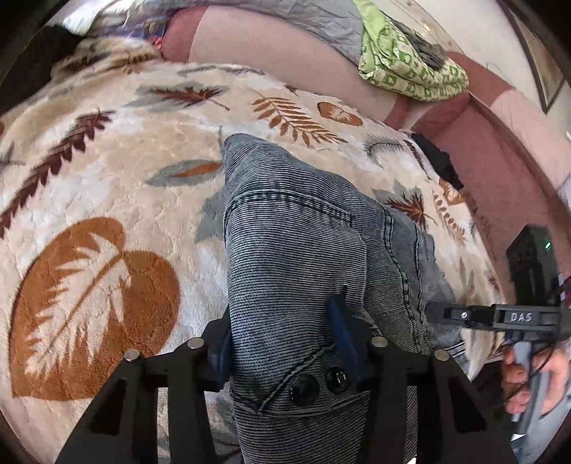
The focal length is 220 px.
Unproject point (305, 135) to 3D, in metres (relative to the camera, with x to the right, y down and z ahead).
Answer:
(0.029, -0.149, 0.270)

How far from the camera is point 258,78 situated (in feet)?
1.148

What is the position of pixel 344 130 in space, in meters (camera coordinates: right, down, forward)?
(0.109, -0.208, 0.347)

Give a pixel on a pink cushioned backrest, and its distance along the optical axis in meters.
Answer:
(285, 60), 0.392 meters

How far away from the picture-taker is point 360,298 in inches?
4.37

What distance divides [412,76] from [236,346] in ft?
2.194

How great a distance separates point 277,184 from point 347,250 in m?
0.052

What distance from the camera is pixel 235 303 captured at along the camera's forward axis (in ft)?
0.299

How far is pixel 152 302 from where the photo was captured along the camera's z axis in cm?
10.3

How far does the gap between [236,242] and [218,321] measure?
1.49 inches

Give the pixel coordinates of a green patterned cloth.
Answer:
[410, 67]

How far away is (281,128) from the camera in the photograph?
25.9 cm

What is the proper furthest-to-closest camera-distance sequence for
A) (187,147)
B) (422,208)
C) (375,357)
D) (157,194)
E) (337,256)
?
1. (422,208)
2. (187,147)
3. (157,194)
4. (337,256)
5. (375,357)

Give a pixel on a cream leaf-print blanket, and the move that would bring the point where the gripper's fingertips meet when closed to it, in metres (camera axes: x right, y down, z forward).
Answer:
[106,178], offset (-0.140, -0.088, -0.005)

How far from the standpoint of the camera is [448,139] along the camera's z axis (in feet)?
1.909

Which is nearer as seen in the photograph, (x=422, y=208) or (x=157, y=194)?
(x=157, y=194)

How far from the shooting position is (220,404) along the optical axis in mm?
89

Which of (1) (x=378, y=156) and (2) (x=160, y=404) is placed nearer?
(2) (x=160, y=404)

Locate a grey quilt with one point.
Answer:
(303, 18)

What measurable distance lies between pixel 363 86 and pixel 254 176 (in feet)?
1.905

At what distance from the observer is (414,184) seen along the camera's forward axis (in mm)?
343
